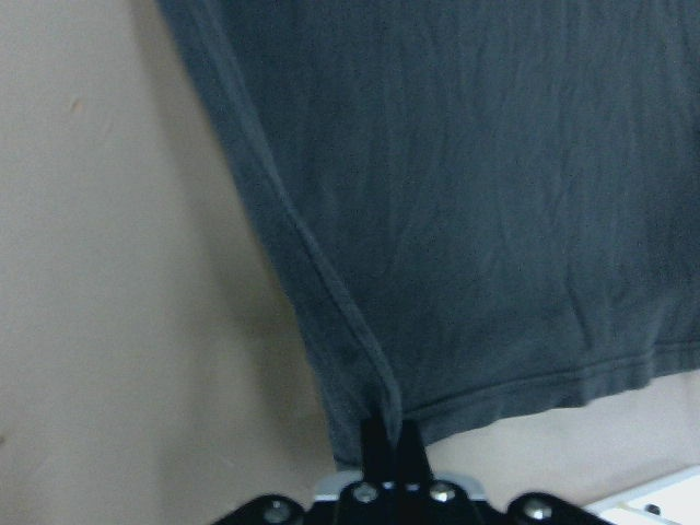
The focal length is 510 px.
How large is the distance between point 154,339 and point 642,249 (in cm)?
24.0

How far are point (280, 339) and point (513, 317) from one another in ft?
0.346

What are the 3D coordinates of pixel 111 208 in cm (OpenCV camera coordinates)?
(-8.2, -1.9, 17.4)

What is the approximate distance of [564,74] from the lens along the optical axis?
24.4 centimetres

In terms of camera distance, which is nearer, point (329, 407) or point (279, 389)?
point (329, 407)

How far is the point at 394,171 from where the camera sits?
209mm

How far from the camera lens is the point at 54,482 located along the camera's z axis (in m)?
0.169

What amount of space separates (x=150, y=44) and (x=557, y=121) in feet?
0.592

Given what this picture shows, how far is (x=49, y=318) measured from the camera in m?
0.167

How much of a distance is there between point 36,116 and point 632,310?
0.897 feet

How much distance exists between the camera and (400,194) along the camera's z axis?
0.692ft

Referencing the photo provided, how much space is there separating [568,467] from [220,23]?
0.257 meters

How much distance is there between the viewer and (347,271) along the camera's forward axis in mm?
207

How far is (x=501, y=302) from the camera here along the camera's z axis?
22.9 centimetres

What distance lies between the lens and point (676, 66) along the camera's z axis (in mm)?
271

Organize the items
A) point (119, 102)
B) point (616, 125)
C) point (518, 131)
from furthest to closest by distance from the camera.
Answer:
point (616, 125) → point (518, 131) → point (119, 102)

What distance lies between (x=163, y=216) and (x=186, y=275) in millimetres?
23

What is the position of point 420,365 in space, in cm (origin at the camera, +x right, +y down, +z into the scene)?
(3.0, 4.3, 21.5)

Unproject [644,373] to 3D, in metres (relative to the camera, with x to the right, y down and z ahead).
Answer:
(0.151, 0.056, 0.261)

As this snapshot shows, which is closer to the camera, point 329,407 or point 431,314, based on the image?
point 329,407

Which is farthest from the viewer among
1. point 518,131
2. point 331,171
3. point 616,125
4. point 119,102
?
point 616,125

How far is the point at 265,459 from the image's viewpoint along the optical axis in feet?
0.667
